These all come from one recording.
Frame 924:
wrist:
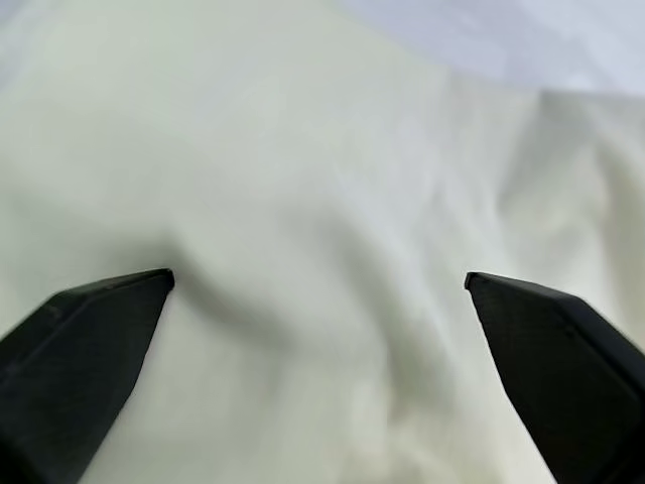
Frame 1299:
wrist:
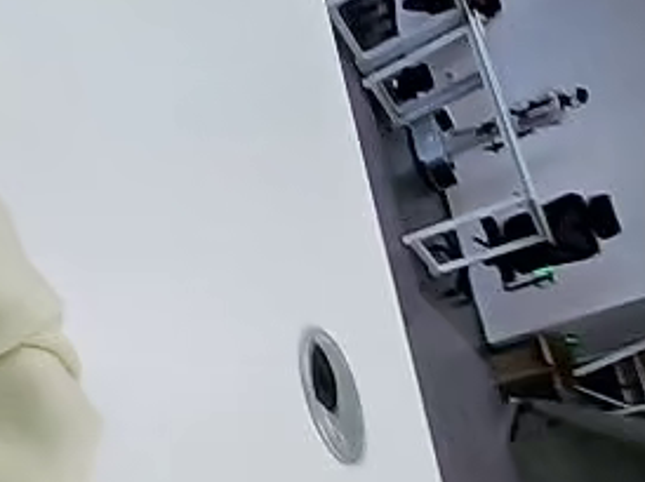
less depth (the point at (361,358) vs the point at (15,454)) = point at (15,454)
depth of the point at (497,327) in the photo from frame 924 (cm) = 9
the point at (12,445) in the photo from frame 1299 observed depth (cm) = 10
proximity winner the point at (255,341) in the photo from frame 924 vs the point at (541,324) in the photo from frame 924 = point at (541,324) in the photo from frame 924
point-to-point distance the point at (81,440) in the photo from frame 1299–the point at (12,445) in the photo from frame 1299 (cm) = 2
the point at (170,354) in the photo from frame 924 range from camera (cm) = 9
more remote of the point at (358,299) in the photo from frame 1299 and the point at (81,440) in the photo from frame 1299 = point at (358,299) in the photo from frame 1299
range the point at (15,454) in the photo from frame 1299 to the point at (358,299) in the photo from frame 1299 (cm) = 28
